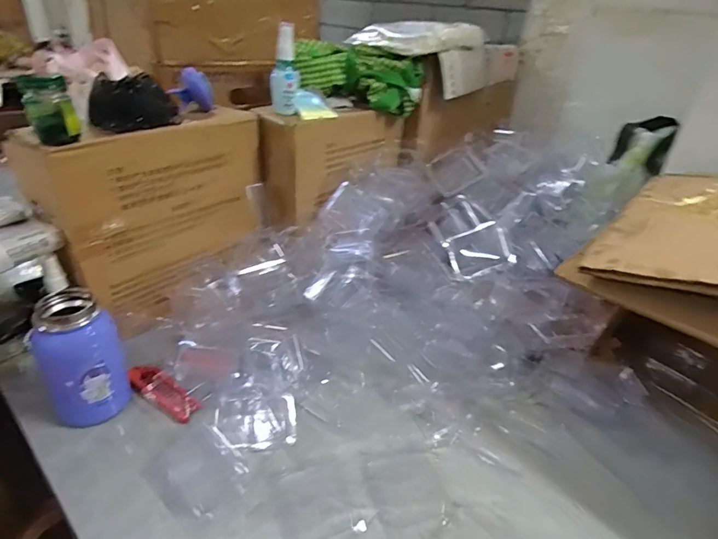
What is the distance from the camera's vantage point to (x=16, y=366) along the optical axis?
0.566 m

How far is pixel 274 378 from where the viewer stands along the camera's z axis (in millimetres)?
527

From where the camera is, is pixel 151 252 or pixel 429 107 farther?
pixel 429 107

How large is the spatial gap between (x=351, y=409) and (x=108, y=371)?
273 mm

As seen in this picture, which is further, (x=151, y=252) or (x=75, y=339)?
(x=151, y=252)

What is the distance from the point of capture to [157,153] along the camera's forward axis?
1.791ft

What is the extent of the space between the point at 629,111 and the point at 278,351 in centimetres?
82.6

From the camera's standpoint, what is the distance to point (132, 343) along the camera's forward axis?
60.1 centimetres

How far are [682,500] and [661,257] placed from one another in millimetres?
254

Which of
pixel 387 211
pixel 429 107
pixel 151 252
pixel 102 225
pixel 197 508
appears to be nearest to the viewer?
pixel 197 508

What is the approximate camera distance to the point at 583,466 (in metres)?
0.482

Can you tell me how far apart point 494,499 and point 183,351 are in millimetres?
377

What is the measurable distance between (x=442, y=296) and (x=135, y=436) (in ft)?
1.464

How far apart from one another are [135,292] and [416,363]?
0.389m

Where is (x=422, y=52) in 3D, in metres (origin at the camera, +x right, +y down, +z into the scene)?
(0.107, -0.363, 0.727)

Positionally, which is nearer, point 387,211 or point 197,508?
point 197,508

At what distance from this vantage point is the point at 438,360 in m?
0.561

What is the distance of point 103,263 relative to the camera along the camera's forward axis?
0.541 metres

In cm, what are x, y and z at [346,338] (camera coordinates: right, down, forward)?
(-1.7, 9.3, 58.2)

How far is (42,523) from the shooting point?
2.061 feet

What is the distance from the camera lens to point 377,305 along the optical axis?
0.604 meters

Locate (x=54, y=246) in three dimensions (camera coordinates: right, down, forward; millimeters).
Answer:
(-359, -27, 512)

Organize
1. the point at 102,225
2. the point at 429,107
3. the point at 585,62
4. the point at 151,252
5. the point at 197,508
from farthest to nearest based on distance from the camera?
1. the point at 585,62
2. the point at 429,107
3. the point at 151,252
4. the point at 102,225
5. the point at 197,508
